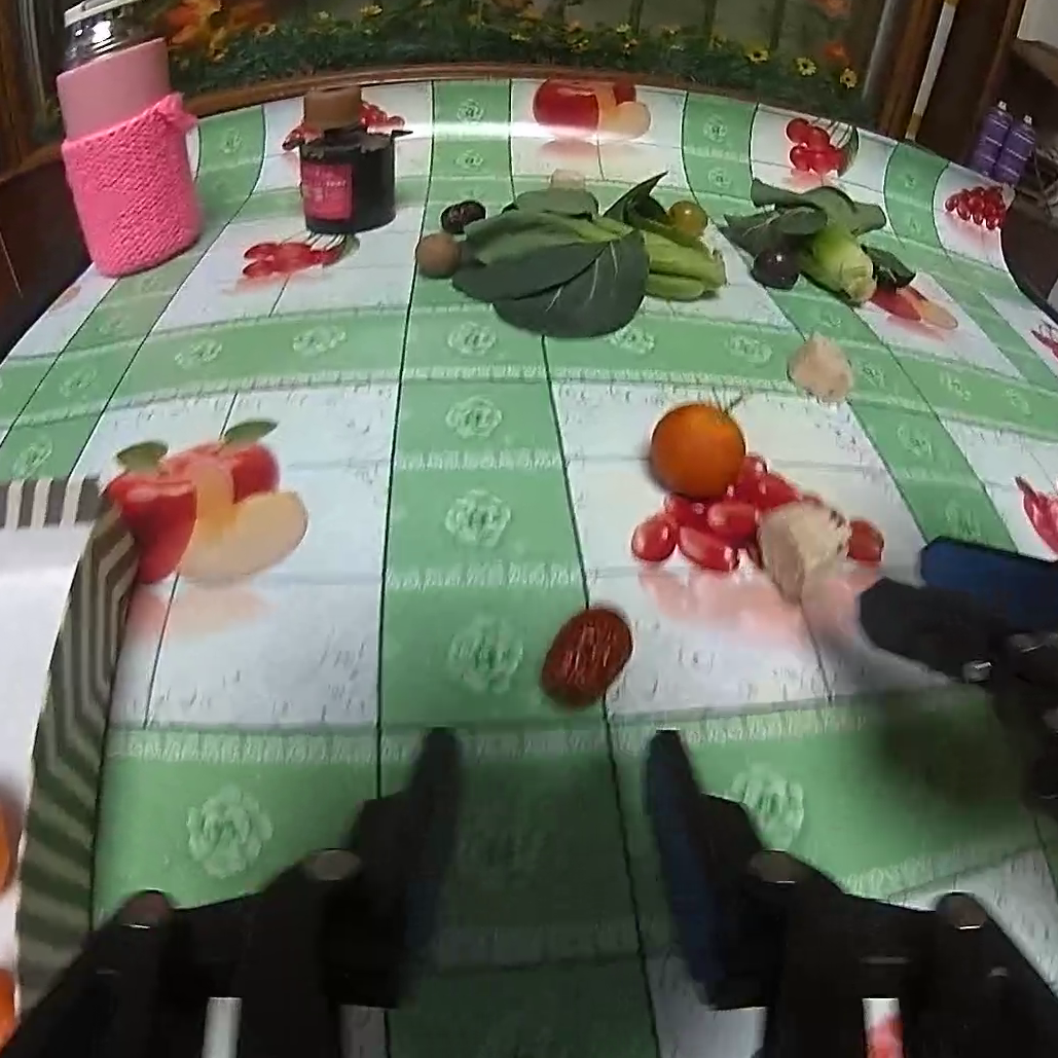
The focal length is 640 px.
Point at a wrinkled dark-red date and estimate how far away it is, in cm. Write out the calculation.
Position in the image: (587, 655)
Opposite edges: (561, 705), (614, 608)
Size in pixels = √((614 - 561)² + (705 - 608)²) = 111 px
Physical size ≈ 2.9 cm
Distance = focal length × physical size / size in pixels = 640 × 2.9 / 111 = 16.7 cm
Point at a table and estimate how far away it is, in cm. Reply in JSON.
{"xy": [476, 409], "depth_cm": 22.6}
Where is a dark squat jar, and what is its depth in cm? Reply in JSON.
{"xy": [348, 179], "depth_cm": 28.5}
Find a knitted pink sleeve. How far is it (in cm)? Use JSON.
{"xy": [131, 173], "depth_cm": 23.6}
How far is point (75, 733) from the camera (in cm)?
12.1
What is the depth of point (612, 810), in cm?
14.8
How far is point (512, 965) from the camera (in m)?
0.124
